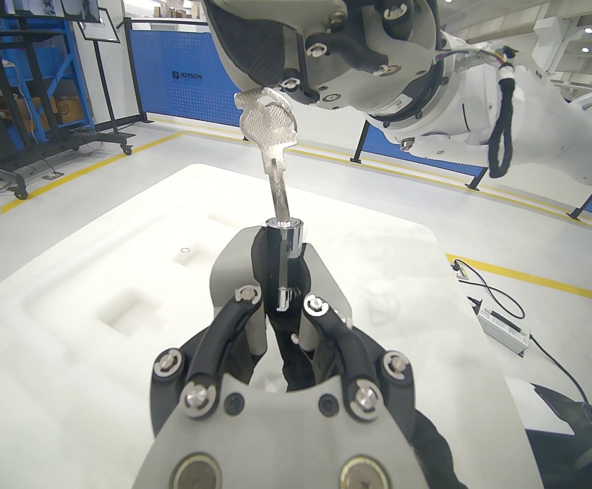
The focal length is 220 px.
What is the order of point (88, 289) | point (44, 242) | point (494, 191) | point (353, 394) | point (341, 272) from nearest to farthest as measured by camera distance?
point (353, 394), point (88, 289), point (341, 272), point (44, 242), point (494, 191)

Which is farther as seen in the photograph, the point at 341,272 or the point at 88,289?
the point at 341,272

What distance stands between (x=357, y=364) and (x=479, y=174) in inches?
135.81

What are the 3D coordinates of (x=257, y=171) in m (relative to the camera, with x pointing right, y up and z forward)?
(-0.239, 0.735, 2.096)

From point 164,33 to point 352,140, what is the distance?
2.45 m

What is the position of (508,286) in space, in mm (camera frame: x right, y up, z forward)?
(1397, -236, 1280)

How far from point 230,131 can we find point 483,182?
127.15 inches

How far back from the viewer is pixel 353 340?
0.253 ft

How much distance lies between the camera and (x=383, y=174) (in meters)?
2.47

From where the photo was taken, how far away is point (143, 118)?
2.87 meters

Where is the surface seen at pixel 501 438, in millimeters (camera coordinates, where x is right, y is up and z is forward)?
(214, -186, 188)

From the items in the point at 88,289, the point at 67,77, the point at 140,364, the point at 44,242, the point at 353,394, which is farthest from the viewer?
the point at 67,77

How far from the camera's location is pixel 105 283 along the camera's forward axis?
0.22m

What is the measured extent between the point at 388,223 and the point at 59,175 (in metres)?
2.29

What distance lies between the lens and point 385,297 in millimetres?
316

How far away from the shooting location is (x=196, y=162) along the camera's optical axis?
6.794 feet

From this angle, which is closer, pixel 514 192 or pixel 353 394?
pixel 353 394

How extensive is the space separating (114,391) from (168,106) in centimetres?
351.0

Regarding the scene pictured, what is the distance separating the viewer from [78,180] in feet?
5.11

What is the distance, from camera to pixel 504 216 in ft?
6.67

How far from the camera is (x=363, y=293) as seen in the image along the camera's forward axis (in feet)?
1.03

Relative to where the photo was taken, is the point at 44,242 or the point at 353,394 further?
the point at 44,242

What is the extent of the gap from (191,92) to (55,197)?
2.02 m
